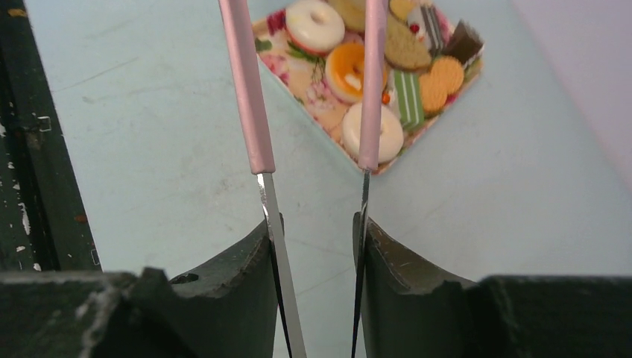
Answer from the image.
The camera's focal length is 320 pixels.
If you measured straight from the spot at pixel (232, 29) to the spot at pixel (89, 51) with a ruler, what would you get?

10.4 in

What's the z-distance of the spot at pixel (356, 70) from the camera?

13.7 in

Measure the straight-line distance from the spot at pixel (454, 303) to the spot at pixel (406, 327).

0.7 in

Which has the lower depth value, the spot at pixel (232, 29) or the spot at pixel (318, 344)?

the spot at pixel (232, 29)

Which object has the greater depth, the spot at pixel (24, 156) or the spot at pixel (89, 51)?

the spot at pixel (89, 51)

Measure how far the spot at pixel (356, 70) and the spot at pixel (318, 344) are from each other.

10.8 in

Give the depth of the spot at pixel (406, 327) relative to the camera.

2.3 in

